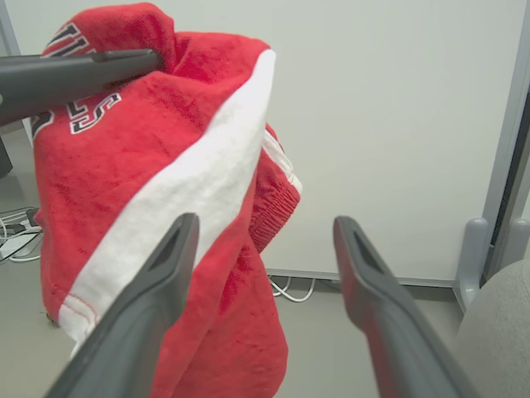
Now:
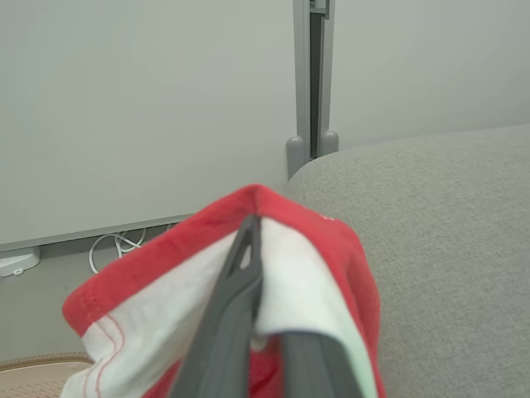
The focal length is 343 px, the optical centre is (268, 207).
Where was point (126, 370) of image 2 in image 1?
moved
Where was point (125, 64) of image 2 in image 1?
[324, 126]
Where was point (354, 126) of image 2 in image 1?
out of view
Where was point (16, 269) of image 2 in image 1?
hidden
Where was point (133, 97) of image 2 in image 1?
[323, 156]
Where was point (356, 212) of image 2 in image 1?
out of view
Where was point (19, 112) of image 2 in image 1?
hidden
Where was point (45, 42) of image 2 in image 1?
hidden
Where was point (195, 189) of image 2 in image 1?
hidden
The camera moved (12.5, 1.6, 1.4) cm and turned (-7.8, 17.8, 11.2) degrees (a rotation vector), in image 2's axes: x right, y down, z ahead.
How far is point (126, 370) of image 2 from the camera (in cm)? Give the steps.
In image 1: it moved, so can't triangulate
Depth ≈ 9.6 cm
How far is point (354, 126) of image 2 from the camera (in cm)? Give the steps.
In image 1: out of view, so can't triangulate
Depth ≈ 76.4 cm
